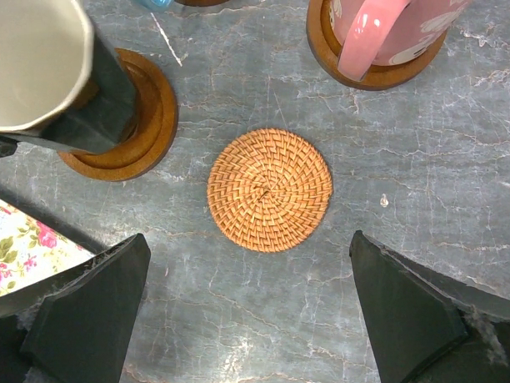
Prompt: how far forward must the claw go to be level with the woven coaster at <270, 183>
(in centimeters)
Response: about 11.2 cm

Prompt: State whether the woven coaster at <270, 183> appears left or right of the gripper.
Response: right

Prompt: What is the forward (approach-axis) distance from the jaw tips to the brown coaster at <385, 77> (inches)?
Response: about 6.7 in

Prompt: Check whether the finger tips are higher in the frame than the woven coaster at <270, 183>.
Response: no

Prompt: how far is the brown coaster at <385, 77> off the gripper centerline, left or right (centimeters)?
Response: right by 10.5 cm

